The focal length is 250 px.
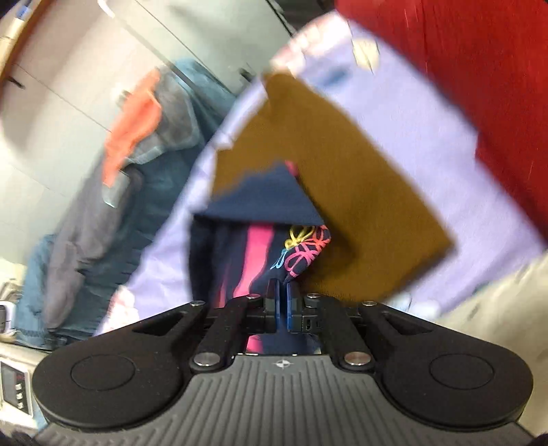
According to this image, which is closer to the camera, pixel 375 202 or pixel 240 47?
pixel 375 202

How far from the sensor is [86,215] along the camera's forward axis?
71.0 centimetres

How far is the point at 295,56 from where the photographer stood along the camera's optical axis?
29.7 cm

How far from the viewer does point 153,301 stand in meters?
0.356

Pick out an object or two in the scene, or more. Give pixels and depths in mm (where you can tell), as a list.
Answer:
- navy sleeve (260, 246)
- folded brown garment (342, 192)
- lilac sheet (427, 113): 172 mm

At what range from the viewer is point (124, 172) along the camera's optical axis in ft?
1.726

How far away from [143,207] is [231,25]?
0.866 metres

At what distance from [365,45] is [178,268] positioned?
374 millimetres

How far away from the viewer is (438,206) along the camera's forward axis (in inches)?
6.25

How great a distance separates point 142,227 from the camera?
650 millimetres

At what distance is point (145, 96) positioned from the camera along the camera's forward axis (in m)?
0.541

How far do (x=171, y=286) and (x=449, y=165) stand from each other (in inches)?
14.37

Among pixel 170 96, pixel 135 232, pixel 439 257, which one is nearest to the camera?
pixel 439 257

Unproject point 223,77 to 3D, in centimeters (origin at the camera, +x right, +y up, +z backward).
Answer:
(-26.4, 67.3, -103.0)

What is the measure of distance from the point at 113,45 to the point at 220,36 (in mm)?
481

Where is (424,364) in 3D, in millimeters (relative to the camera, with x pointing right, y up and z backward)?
(35, -35, -48)

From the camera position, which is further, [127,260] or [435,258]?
[127,260]

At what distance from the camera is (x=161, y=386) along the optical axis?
0.043 meters
